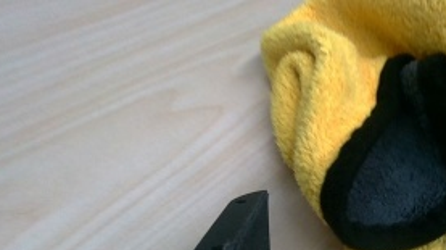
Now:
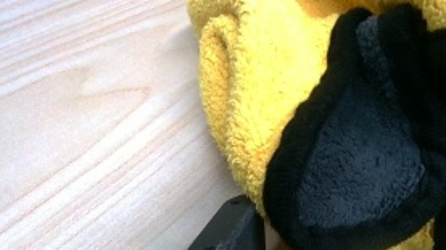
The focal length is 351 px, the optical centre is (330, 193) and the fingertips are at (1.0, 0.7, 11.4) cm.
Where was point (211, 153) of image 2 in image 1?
[273, 162]
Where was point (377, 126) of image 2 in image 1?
[413, 149]
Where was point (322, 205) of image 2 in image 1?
[364, 207]
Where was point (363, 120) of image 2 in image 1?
[401, 143]
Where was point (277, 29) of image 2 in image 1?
[343, 68]
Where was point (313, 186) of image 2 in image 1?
[357, 191]
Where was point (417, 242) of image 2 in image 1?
[441, 240]
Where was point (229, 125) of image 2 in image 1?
[300, 137]
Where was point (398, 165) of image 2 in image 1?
[429, 180]
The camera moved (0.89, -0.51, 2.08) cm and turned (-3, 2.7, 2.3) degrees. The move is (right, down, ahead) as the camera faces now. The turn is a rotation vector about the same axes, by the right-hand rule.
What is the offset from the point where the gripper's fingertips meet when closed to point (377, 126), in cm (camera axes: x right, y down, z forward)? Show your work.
Same point in image 1: (413, 149)
Lens distortion: small
With the camera's turn undone = (413, 149) rotated by (3, -2.7, -2.3) degrees = (394, 128)
Shift in x = 394 − 377 = 17 px
Pixels from centre = 394 − 330 = 64 px
Depth = (focal length × move right − pixels from centre × move ahead) ÷ shift = (351 × 0.89 − 64 × 2.08) ÷ 17 = (312.39 − 133.12) ÷ 17 = 179.27 ÷ 17 = 10.5 cm
Right of the camera = (x − centre x) × depth ÷ focal length = (377 − 330) × 10.5 ÷ 351 = 1.4 cm
Down from the camera = (y − centre y) × depth ÷ focal length = (126 − 193) × 10.5 ÷ 351 = -2.0 cm
Offset = (right, down, depth) − fingertips = (1.4, -2.0, 10.5) − (1.0, 0.7, 11.4) = (0.4, -2.7, -0.9) cm
Between the fingers? no
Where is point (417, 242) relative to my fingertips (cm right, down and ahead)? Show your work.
Same point in image 1: (441, 240)
Lens distortion: small
With the camera's turn undone = (441, 240) rotated by (3, -2.7, -2.3) degrees = (424, 217)
Shift in y = 217 − 242 = -25 px
Pixels from centre = 217 − 193 = 24 px
Depth = (focal length × move down − pixels from centre × move ahead) ÷ shift = (351 × (-0.51) − 24 × 2.08) ÷ (-25) = (-179.01 − 49.92) ÷ (-25) = -228.93 ÷ (-25) = 9.2 cm
Right of the camera = (x − centre x) × depth ÷ focal length = (417 − 330) × 9.2 ÷ 351 = 2.3 cm
Down from the camera = (y − centre y) × depth ÷ focal length = (242 − 193) × 9.2 ÷ 351 = 1.3 cm
Offset = (right, down, depth) − fingertips = (2.3, 1.3, 9.2) − (1.0, 0.7, 11.4) = (1.3, 0.6, -2.2) cm
Between the fingers? yes
